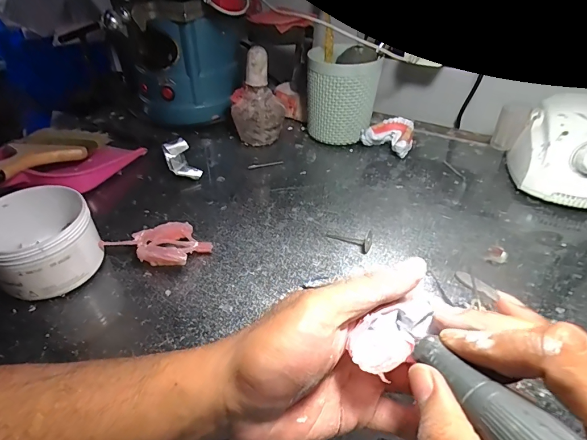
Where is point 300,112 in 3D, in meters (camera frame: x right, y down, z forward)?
(0.009, -0.166, 0.585)

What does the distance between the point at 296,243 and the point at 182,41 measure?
0.33m

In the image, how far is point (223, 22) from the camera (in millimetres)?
522

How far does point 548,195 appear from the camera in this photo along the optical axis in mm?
418

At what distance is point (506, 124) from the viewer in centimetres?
47.0

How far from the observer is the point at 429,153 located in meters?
0.52

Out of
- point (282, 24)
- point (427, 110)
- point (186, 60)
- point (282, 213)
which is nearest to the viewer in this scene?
point (282, 213)

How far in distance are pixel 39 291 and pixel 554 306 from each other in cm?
42.9

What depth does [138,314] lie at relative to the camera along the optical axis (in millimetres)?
293

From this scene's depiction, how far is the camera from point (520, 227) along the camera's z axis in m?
0.40

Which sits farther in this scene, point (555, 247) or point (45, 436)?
point (555, 247)

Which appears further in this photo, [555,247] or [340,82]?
[340,82]

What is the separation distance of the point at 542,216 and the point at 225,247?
0.34 meters

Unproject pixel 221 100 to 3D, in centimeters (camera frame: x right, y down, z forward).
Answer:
(-11.2, -18.2, 57.0)

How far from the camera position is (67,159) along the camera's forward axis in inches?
17.49

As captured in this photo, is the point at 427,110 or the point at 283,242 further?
the point at 427,110

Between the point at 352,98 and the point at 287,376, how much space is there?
39.7cm

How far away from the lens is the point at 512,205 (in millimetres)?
428

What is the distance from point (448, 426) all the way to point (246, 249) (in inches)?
9.88

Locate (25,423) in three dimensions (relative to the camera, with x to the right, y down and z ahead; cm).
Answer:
(-12.9, 9.8, 16.2)

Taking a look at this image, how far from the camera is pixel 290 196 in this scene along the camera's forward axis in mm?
431

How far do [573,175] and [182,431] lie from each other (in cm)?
44.2

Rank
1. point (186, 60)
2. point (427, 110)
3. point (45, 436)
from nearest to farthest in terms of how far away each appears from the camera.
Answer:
point (45, 436), point (186, 60), point (427, 110)
